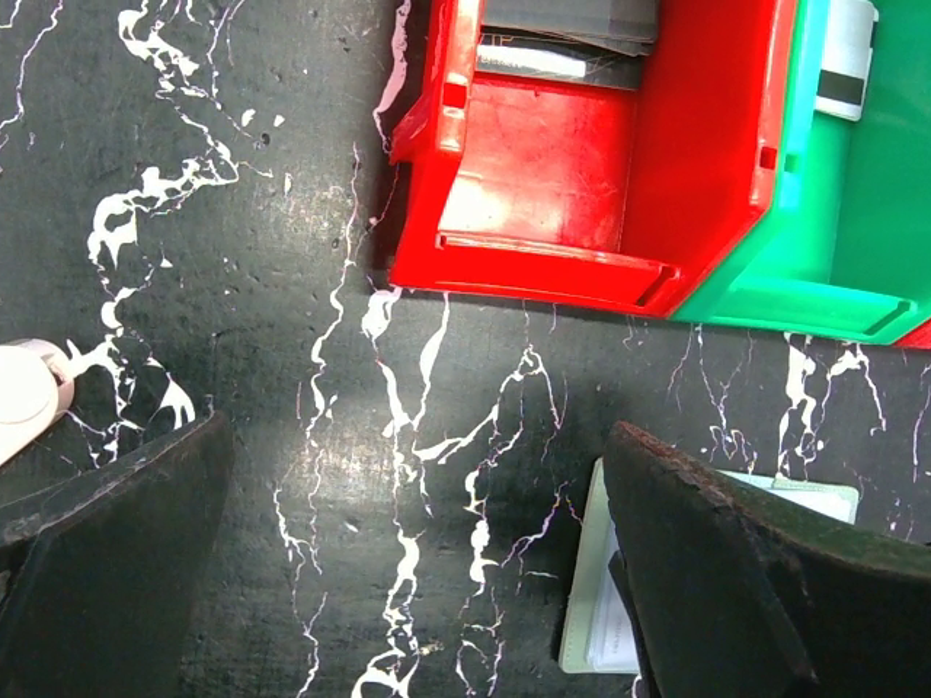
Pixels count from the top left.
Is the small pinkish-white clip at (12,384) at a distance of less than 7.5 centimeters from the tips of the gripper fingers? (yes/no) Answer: No.
